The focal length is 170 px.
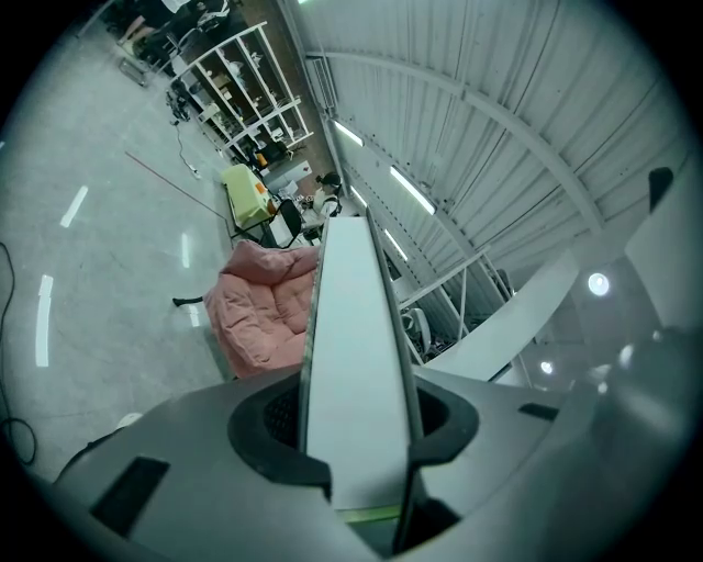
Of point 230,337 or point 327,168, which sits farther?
point 327,168

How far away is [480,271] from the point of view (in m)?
1.238

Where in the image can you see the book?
[353, 352]

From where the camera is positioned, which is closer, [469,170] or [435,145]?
[469,170]

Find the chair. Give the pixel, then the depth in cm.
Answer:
(258, 307), 80.6 cm

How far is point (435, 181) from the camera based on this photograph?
96.51 inches

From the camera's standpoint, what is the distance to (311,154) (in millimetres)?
4355

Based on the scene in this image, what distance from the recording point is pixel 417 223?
3934 mm

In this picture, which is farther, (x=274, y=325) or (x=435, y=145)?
(x=435, y=145)

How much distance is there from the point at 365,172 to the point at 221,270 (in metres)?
5.400

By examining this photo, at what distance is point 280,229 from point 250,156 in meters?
2.952

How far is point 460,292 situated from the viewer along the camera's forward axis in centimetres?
173.2

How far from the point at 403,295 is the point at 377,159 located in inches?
168.64

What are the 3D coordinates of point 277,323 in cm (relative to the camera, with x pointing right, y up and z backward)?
(-42.9, -25.4, -90.3)

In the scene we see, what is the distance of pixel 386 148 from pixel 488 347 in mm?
4041

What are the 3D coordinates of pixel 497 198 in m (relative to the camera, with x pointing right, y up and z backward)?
(1.852, 1.040, -1.581)

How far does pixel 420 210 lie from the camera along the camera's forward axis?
3496 millimetres

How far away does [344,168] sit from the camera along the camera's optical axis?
550.0 cm

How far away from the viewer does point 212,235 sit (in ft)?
4.233
